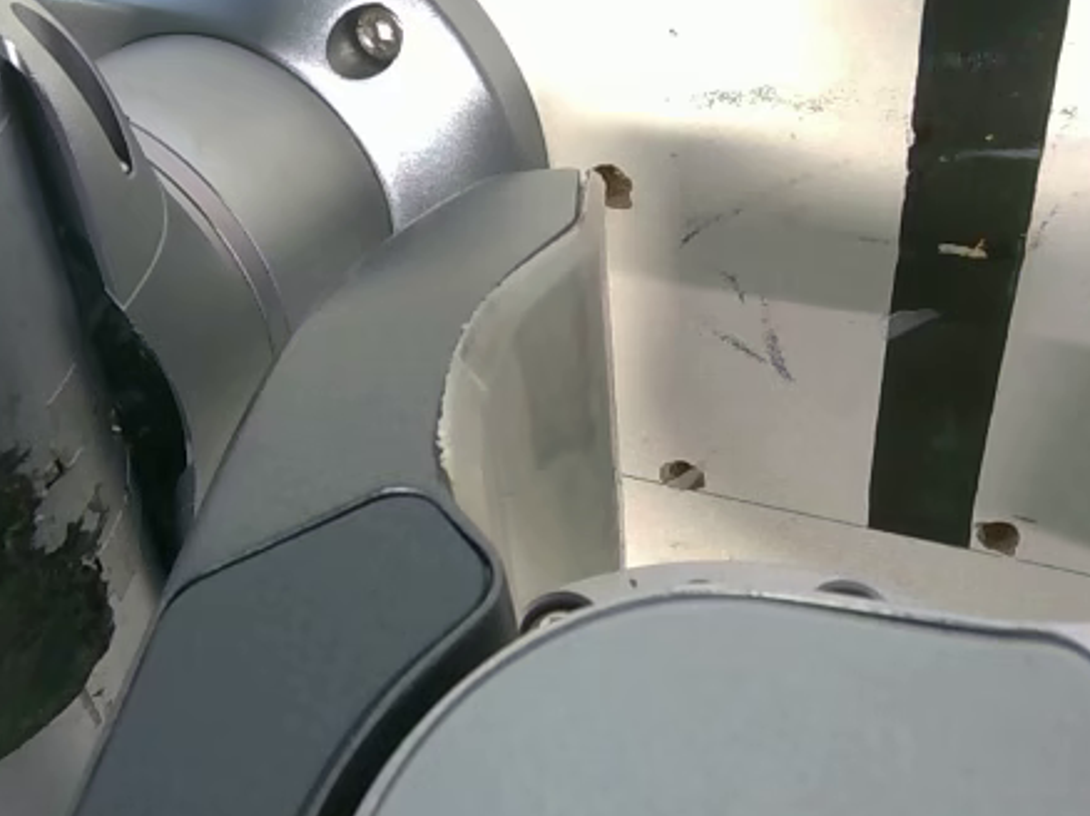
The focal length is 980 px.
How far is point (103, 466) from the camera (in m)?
0.121
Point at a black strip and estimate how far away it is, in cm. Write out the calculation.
Location: (999, 123)
Endpoints: (914, 95), (1049, 120)
Apparent size = √((1049 - 914)² + (120 - 95)²) = 137 px
Physical size ≈ 2.1 cm
Distance from the camera = focal length × physical size / apparent size = 980 × 2.1 / 137 = 15.0 cm
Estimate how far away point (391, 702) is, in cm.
6.1
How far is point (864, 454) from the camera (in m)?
0.195
